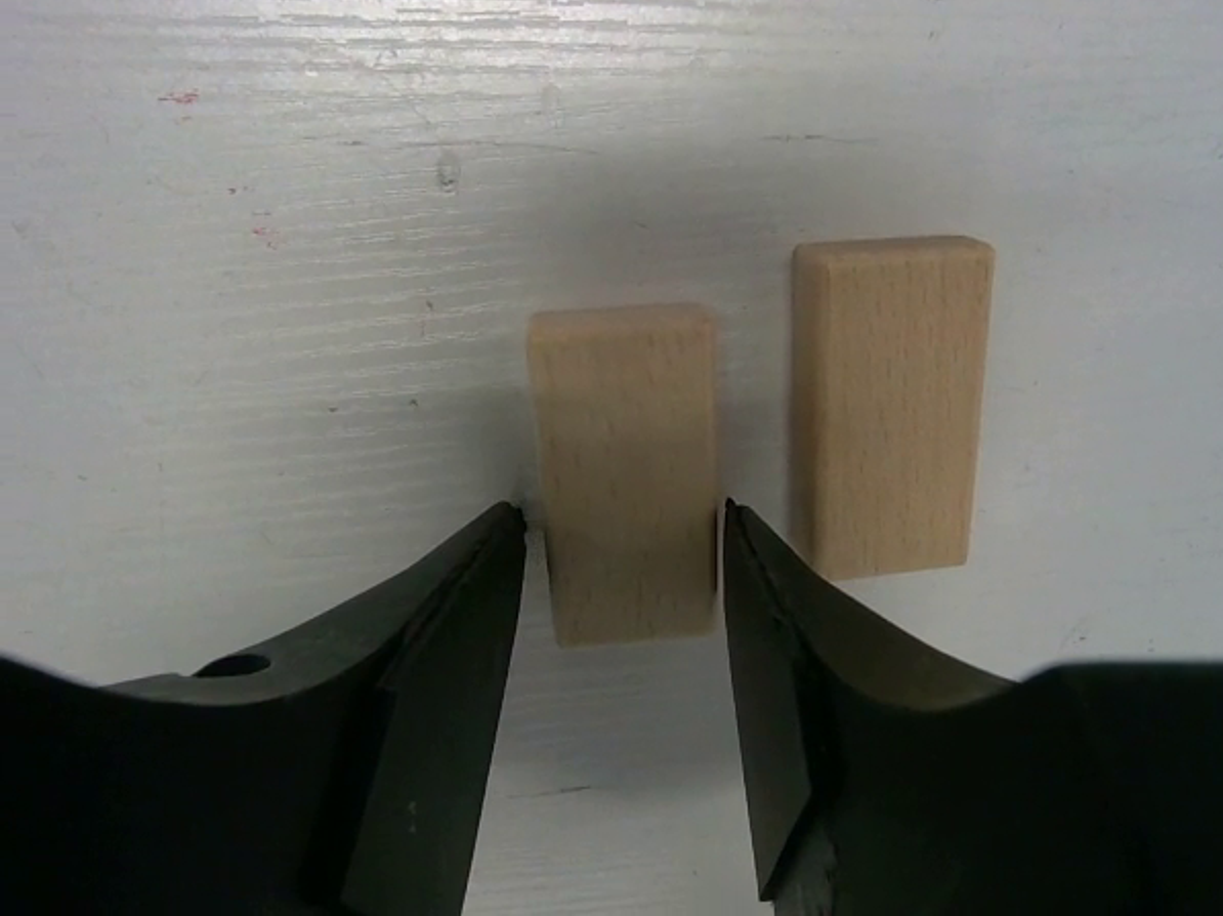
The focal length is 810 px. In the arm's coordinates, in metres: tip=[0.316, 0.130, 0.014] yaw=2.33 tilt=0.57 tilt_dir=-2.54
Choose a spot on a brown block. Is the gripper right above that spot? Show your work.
Brown block: at (890, 312)
Where the gripper would land: (622, 525)
Gap right in the image ≈ 0.043 m
Gap up in the image ≈ 0.041 m
Image right, in the arm's axes = (cos(yaw), sin(yaw)) = (cos(2.33), sin(2.33)) = (-0.688, 0.725)
Image up, in the arm's axes = (-sin(yaw), cos(yaw)) = (-0.725, -0.688)
Move = gap right × image right + gap up × image up = 0.043 × (-0.688, 0.725) + 0.041 × (-0.725, -0.688) = (-0.059, 0.003) m
Target = tip + move = (0.316, 0.130) + (-0.059, 0.003) = (0.257, 0.133) m
Distance to move = √((-0.059)² + 0.003²) = 0.059 m
Lined up (within 0.02 m)? 0.059 ≥ 0.02, so no
